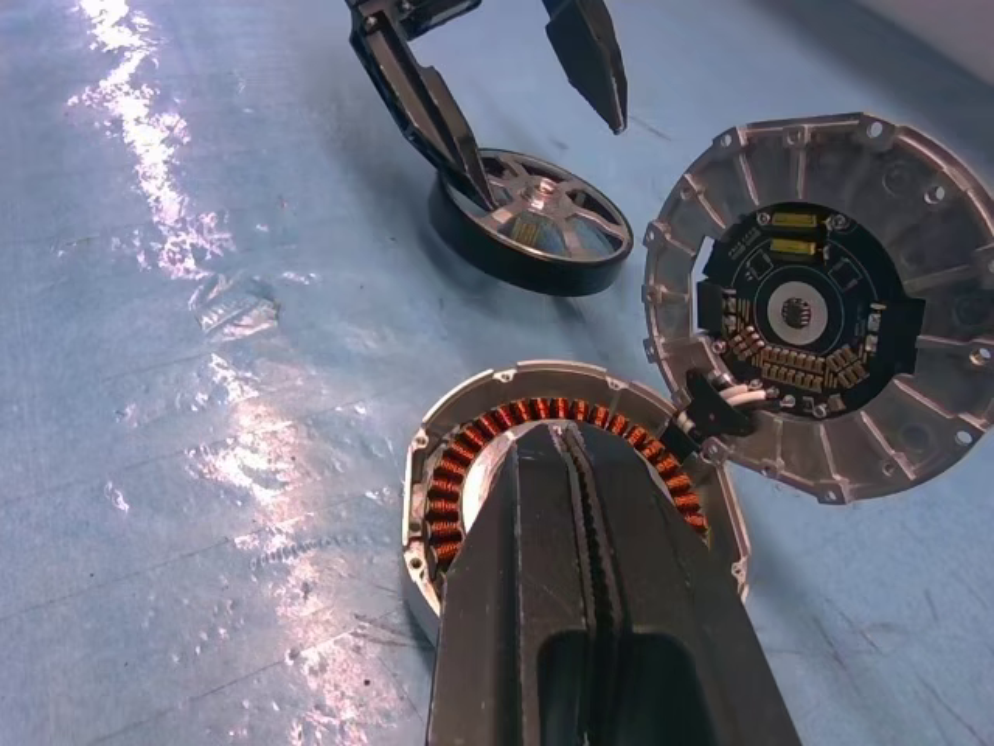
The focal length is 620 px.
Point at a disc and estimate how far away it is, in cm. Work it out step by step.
Position in the image: (819, 264)
Endpoints: (819, 118), (819, 498)
Span in the image = 498 − 118 = 380 px
True span ≈ 8.8 cm
Distance = focal length × true span ÷ span in the image = 620 × 8.8 ÷ 380 = 14.4 cm
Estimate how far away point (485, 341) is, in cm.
23.1
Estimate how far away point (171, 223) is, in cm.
24.1
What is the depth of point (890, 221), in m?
0.122
